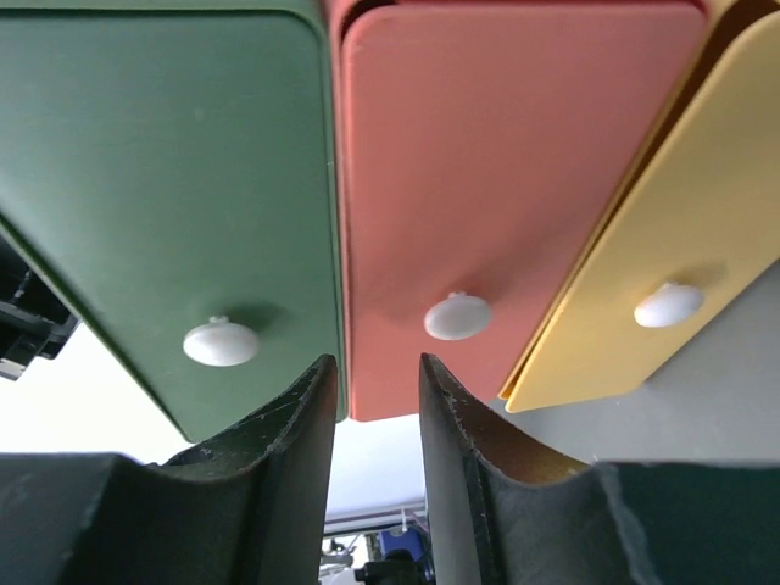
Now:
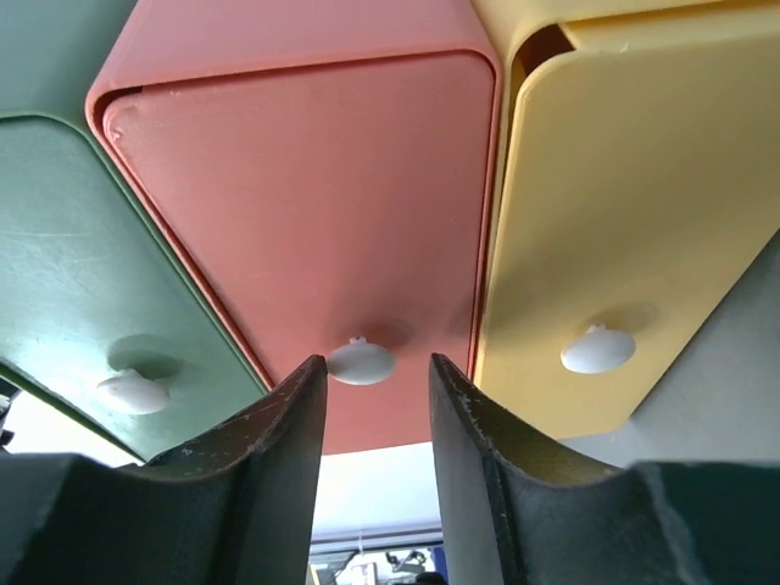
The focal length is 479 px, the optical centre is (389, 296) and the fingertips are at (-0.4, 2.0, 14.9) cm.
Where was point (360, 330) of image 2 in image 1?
[468, 283]
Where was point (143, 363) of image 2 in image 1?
[241, 310]
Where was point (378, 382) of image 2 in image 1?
[471, 336]
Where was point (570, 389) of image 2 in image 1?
[618, 347]
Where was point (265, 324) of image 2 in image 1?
[379, 273]
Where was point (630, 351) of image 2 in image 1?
[699, 305]
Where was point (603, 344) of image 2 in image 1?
[677, 298]
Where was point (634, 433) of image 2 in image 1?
[648, 395]
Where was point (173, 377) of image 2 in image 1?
[265, 326]
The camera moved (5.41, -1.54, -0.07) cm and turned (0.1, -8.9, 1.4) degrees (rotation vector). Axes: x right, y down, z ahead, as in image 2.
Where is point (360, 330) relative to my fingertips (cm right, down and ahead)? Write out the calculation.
Match in image 1: (468, 283)
Lens distortion: small
Without the rotation = (468, 283) rotated by (-0.1, 8.9, -1.4) degrees = (547, 280)
Disparity in x = 547 − 360 = 187 px
Pixels from centre = 547 − 389 = 158 px
Depth = (focal length × move right − pixels from centre × move ahead) ÷ disparity = (479 × 5.41 − 158 × (-0.07)) ÷ 187 = (2591.39 − (-11.06)) ÷ 187 = 2602.45 ÷ 187 = 13.9 cm
Right of the camera = (x − centre x) × depth ÷ focal length = (360 − 389) × 13.9 ÷ 479 = -0.8 cm
Down from the camera = (y − centre y) × depth ÷ focal length = (330 − 296) × 13.9 ÷ 479 = 1.0 cm
Offset = (right, down, depth) − fingertips = (-0.8, 1.0, 13.9) − (-0.4, 2.0, 14.9) = (-0.4, -1.0, -1.0) cm
Between the fingers? maybe
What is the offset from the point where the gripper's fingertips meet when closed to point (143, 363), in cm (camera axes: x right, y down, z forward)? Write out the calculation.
Match in image 1: (241, 310)
Lens distortion: small
Without the rotation = (241, 310) rotated by (-0.1, 8.9, -1.4) degrees = (320, 313)
Disparity in x = 320 − 143 = 177 px
Pixels from centre = 320 − 389 = -69 px
Depth = (focal length × move right − pixels from centre × move ahead) ÷ disparity = (479 × 5.41 − (-69) × (-0.07)) ÷ 177 = (2591.39 − 4.83) ÷ 177 = 2586.56 ÷ 177 = 14.6 cm
Right of the camera = (x − centre x) × depth ÷ focal length = (143 − 389) × 14.6 ÷ 479 = -7.5 cm
Down from the camera = (y − centre y) × depth ÷ focal length = (363 − 296) × 14.6 ÷ 479 = 2.0 cm
Offset = (right, down, depth) − fingertips = (-7.5, 2.0, 14.6) − (-0.4, 2.0, 14.9) = (-7.1, 0.0, -0.3) cm
Between the fingers? no
